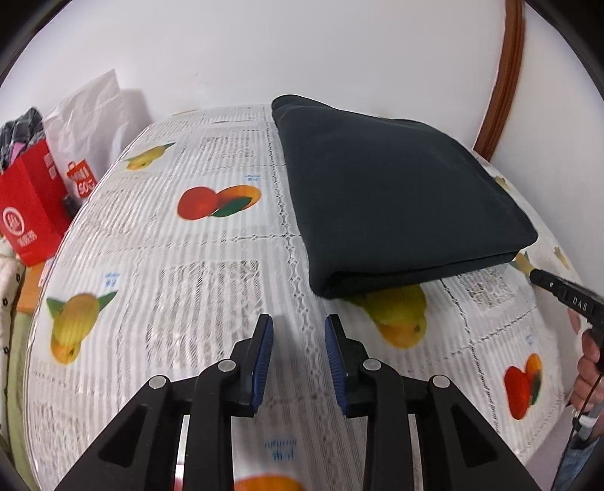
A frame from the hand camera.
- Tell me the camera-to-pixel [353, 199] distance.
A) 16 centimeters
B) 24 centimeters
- A
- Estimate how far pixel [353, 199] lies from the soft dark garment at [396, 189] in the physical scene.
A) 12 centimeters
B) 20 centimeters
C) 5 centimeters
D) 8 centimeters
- C
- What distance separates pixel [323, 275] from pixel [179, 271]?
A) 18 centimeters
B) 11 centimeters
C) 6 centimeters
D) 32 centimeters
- B
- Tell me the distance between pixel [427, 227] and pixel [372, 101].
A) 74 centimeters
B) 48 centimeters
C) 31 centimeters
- B
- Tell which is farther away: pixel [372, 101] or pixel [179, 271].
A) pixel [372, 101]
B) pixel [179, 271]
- A
